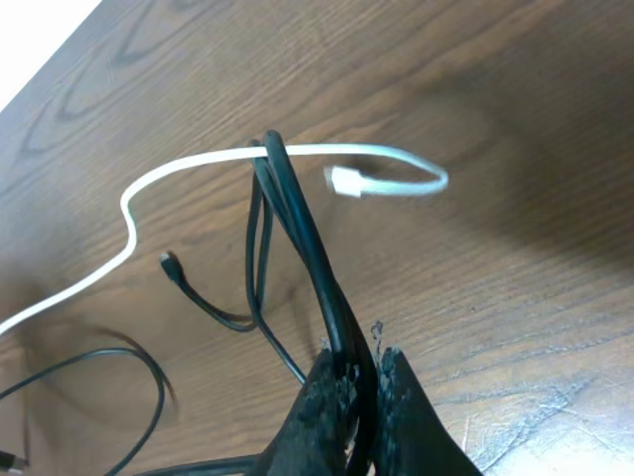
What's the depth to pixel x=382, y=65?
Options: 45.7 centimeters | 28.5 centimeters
28.5 centimeters
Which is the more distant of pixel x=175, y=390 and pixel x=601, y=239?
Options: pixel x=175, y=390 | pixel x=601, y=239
pixel x=175, y=390
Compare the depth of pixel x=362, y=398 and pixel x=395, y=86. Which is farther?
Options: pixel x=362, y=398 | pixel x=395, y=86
pixel x=395, y=86
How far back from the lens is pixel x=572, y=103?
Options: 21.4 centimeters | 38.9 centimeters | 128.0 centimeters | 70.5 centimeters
21.4 centimeters
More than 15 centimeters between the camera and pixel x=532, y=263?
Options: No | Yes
Yes
